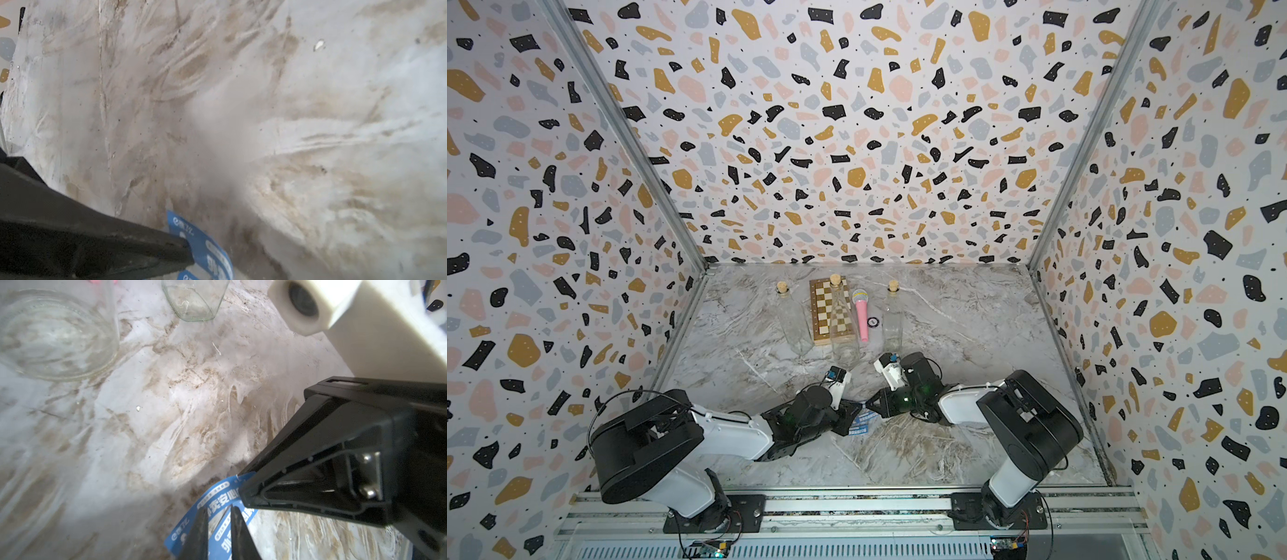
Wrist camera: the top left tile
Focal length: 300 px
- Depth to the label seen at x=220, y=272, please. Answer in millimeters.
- 127 mm.
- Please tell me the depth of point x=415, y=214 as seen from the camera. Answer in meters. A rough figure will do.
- 0.08 m.
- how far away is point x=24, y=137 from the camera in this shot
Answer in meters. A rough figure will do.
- 0.38 m.
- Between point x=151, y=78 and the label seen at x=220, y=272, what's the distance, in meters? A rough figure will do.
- 0.12 m.
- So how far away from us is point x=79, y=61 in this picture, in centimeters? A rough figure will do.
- 28 cm.
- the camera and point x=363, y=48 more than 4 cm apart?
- Yep.
